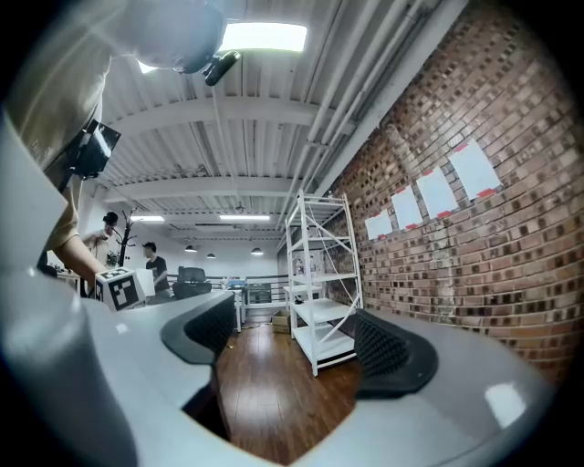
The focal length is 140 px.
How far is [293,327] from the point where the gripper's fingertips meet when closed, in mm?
2317

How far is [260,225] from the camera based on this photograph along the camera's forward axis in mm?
5042

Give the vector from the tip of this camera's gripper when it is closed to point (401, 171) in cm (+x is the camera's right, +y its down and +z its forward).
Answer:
(87.3, -49.7, 77.9)

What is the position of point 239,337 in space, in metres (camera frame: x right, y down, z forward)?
(-0.885, 1.820, 1.863)

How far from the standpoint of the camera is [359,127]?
129.8 cm

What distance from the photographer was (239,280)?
3.102 m

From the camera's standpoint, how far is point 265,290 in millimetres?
4755

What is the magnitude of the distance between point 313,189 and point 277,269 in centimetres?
392.5

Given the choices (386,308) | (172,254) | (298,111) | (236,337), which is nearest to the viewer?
(386,308)

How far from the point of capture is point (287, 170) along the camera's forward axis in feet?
8.435

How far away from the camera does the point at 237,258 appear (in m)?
5.392

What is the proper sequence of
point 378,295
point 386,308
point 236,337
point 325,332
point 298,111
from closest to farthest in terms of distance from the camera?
point 386,308 → point 378,295 → point 298,111 → point 325,332 → point 236,337

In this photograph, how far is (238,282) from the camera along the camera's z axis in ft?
9.853

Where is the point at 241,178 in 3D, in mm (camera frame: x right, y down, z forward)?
(-1030, -993, 2592)

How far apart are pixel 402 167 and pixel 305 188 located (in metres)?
1.799

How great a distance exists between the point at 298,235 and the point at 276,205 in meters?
1.095

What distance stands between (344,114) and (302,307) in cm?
233.6

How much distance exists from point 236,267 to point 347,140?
5526 millimetres

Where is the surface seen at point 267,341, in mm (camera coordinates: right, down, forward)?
(-383, 1754, 1757)

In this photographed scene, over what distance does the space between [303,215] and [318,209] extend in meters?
0.386

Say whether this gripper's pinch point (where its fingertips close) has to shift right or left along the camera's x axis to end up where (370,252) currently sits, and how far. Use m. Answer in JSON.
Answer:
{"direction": "right", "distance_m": 0.780}

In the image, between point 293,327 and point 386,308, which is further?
point 293,327

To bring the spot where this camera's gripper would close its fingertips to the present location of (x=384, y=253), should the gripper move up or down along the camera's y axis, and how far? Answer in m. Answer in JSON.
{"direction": "down", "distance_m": 0.171}

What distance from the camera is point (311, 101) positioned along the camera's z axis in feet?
4.371

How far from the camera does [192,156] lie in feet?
6.293

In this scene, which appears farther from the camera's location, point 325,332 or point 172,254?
point 172,254

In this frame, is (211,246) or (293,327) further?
(211,246)
